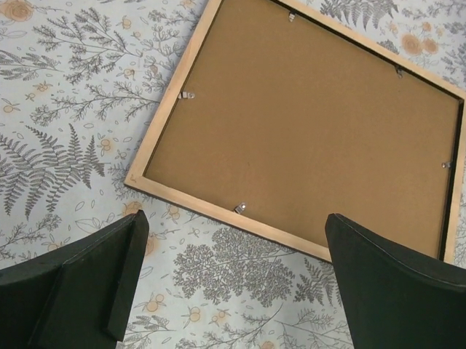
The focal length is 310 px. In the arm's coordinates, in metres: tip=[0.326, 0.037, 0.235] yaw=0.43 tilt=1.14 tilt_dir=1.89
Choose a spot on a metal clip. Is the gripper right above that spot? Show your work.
Metal clip: at (186, 94)
Going straight down, the gripper lands at: (190, 240)
Offset right in the image ≈ -0.014 m
Offset up in the image ≈ 0.175 m
Image right, in the arm's axes = (cos(yaw), sin(yaw)) = (cos(0.43), sin(0.43)) = (0.909, 0.417)
Image up, in the arm's axes = (-sin(yaw), cos(yaw)) = (-0.417, 0.909)
Move = offset right × image right + offset up × image up = -0.014 × (0.909, 0.417) + 0.175 × (-0.417, 0.909) = (-0.086, 0.153) m
Target = tip + move = (0.326, 0.037) + (-0.086, 0.153) = (0.240, 0.190) m
Distance to move = √((-0.086)² + 0.153²) = 0.176 m
Lined up (within 0.02 m)? 0.176 ≥ 0.02, so no
